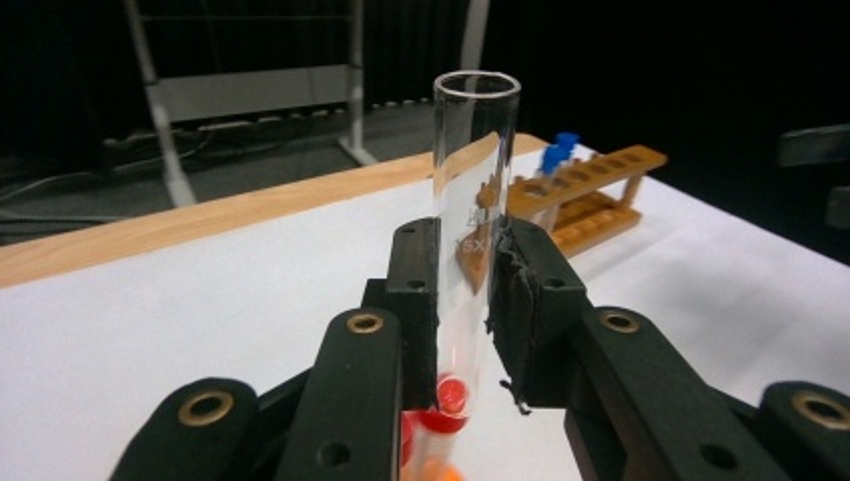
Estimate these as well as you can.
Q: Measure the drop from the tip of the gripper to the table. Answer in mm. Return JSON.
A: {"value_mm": 180}
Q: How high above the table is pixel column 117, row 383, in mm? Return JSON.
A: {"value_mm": 0}
